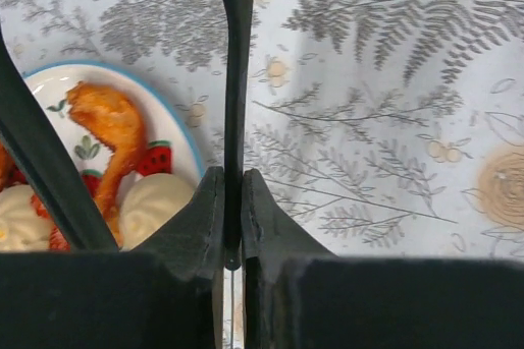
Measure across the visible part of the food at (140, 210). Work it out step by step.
Physical size ≈ 4.6 cm
Edge pixels: (120, 229), (178, 178)
Apparent size = √((178 − 120)² + (229 − 178)²) = 77 px
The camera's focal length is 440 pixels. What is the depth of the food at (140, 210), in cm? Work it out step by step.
Depth = focal length × physical size ÷ apparent size = 440 × 4.6 ÷ 77 = 26.3 cm
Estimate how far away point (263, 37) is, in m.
0.285
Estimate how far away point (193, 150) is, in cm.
27.6
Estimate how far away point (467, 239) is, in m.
0.247
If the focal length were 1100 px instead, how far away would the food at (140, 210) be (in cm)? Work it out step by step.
Depth = focal length × physical size ÷ apparent size = 1100 × 4.6 ÷ 77 = 65.7 cm
